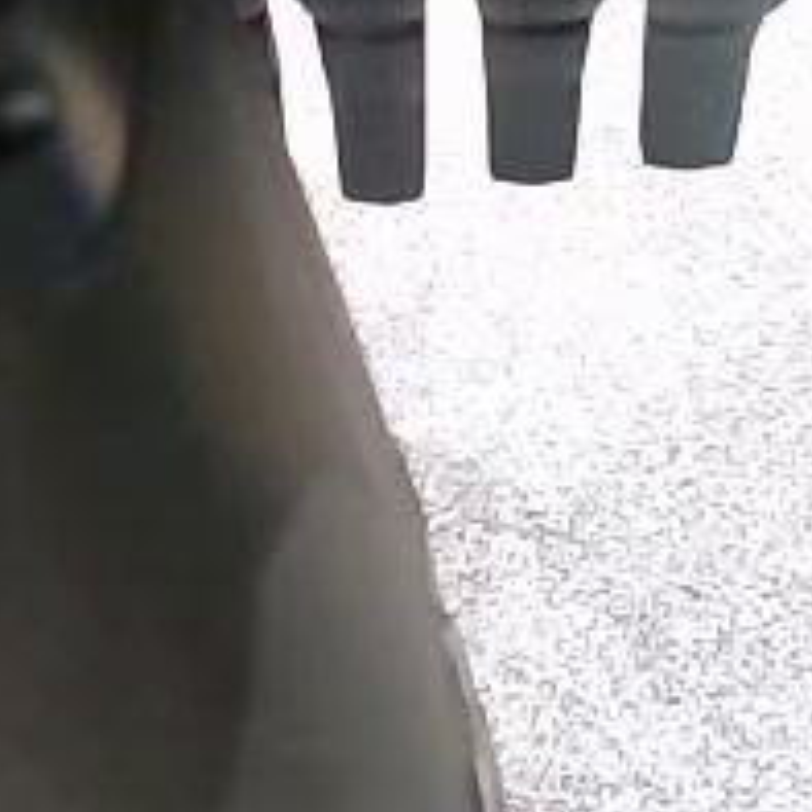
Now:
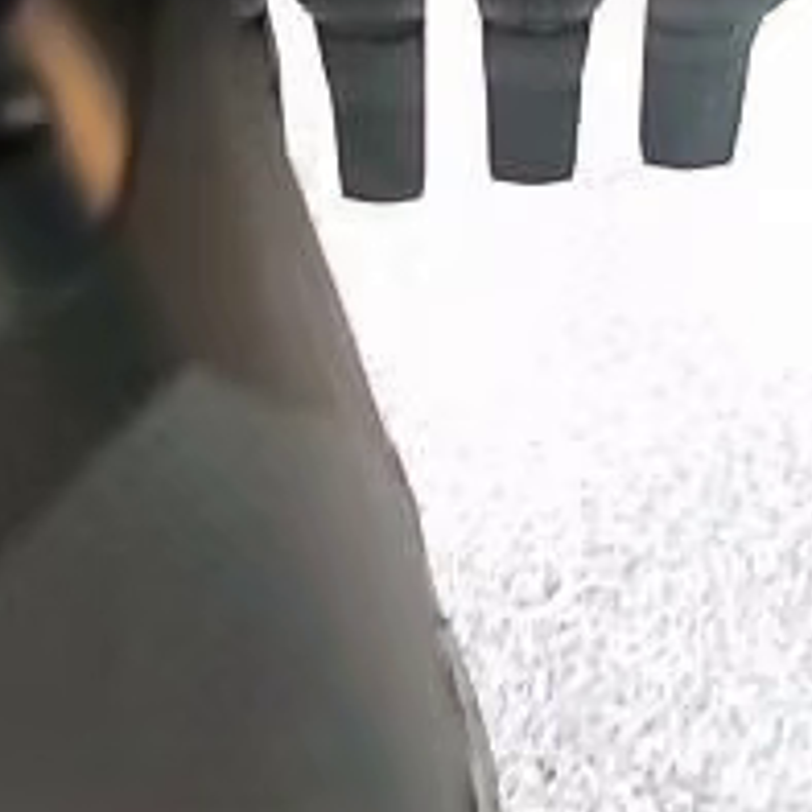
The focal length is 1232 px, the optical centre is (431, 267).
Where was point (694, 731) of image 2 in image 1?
[805, 544]
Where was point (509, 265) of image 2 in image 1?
[594, 192]
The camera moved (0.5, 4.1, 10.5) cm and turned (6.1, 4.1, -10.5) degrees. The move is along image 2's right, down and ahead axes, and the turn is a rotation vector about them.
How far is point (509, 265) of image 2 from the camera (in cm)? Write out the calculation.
In image 1: (594, 192)
Lens distortion: small
Corrected for the turn = (594, 192) rotated by (-6.1, -4.1, 10.5) degrees = (504, 345)
Shift in y = 345 − 265 = 80 px
Pixels from centre = 345 − 267 = 78 px
Depth = (focal length × move down − pixels from centre × move ahead) / shift = (1232 × 4.1 − 78 × 10.5) / 80 = (5051.2 − 819) / 80 = 4232.2 / 80 = 52.9 cm
